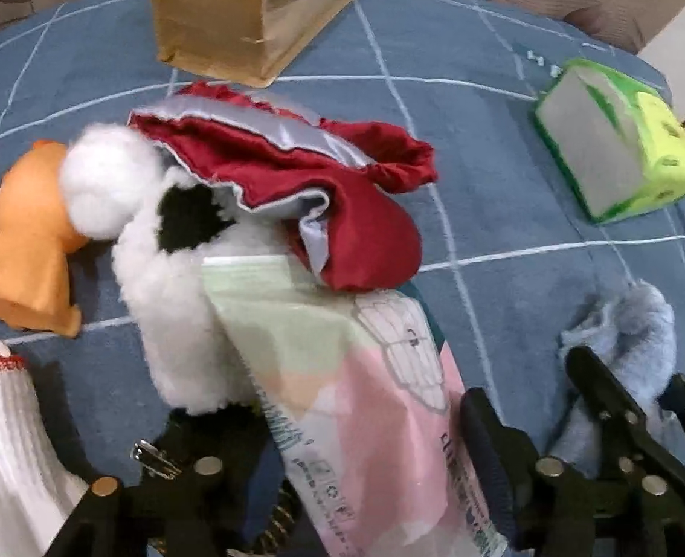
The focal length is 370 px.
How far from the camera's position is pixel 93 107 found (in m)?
0.16

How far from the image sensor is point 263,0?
0.422 feet

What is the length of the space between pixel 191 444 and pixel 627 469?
0.15m

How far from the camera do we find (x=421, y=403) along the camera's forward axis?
0.292ft

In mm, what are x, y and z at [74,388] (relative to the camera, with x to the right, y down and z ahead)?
(-108, 41, 115)

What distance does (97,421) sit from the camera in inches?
4.44

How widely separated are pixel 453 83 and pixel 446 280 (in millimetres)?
141

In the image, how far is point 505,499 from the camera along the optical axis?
0.219 feet

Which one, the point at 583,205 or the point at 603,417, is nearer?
the point at 603,417

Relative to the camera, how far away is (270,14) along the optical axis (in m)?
0.14

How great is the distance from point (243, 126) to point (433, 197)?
110mm

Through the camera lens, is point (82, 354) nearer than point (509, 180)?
Yes

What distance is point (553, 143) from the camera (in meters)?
0.21

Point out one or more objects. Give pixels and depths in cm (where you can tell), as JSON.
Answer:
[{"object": "blue checked bedspread", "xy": [507, 216], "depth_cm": 18.2}, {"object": "orange soft toy", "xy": [23, 252]}, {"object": "white plush toy", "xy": [168, 301], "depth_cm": 8.6}, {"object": "red satin pouch", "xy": [350, 192]}]

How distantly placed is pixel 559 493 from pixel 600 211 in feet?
0.63

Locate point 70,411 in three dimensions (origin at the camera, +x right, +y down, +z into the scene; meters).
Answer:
(-0.110, 0.050, 0.111)

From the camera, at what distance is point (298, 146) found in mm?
94

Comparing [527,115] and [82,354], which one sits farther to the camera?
[527,115]
